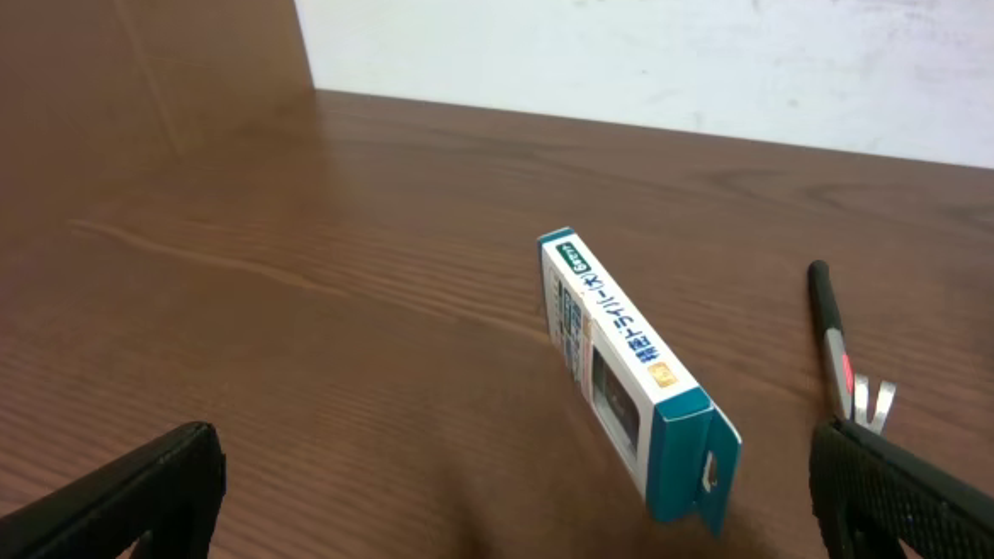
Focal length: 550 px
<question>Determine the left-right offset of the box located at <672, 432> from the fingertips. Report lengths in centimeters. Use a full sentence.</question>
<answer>Lining my fingers up with the box located at <672, 432> takes a sideways move of 5 centimeters right.</answer>
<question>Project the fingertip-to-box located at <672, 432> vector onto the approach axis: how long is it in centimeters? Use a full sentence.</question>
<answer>The forward offset of the box located at <672, 432> from the gripper's fingertips along the tool axis is 9 centimeters.</answer>
